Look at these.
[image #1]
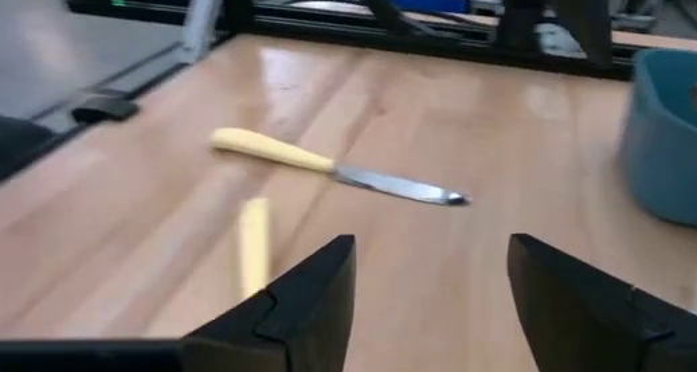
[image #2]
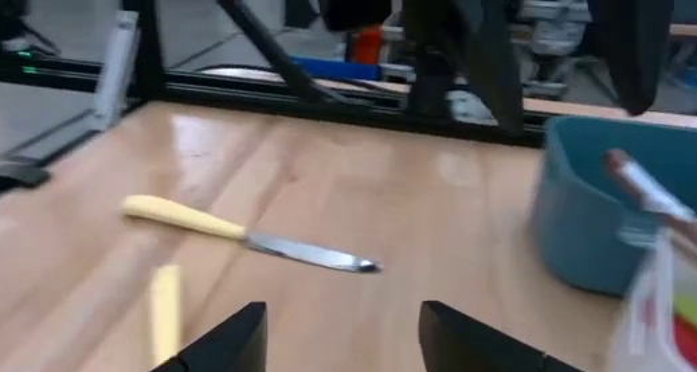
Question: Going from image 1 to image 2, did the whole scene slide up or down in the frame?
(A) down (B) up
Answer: A

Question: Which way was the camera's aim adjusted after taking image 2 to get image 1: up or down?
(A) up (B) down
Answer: B

